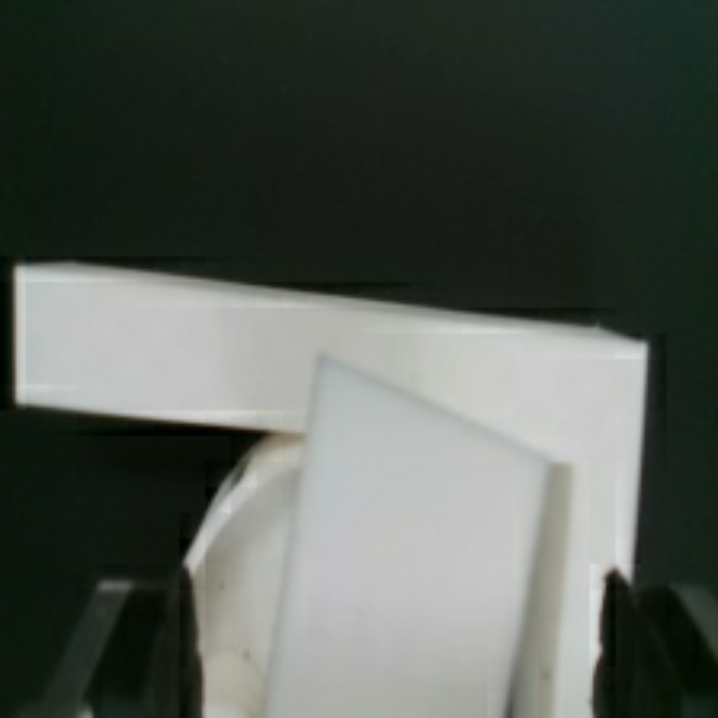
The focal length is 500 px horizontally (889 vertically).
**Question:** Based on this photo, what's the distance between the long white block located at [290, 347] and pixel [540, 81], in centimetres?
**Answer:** 9.4 cm.

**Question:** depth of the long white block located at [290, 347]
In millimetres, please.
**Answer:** 134 mm.

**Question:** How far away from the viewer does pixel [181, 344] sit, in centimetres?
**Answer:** 13.2 cm.

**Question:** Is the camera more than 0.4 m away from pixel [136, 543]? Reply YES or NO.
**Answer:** NO.

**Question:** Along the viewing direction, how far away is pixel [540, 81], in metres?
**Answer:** 0.162 m.

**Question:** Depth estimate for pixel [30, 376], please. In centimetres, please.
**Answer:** 13.0 cm.

